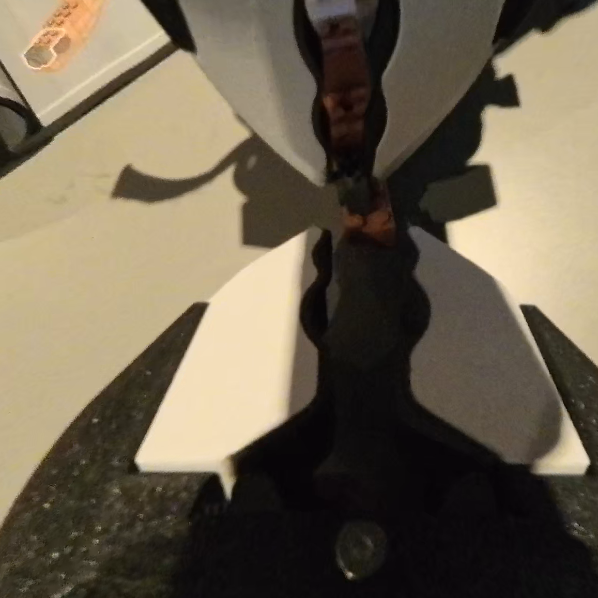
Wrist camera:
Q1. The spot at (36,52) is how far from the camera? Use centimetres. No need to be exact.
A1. Roughly 20 centimetres.

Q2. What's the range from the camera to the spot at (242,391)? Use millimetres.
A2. Roughly 77 millimetres.

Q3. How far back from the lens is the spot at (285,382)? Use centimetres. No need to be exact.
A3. Roughly 8 centimetres.

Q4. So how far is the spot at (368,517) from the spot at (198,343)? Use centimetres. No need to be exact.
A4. Roughly 9 centimetres.

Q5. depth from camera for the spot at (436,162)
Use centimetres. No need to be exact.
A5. Roughly 15 centimetres.

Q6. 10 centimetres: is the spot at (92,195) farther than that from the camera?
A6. Yes.

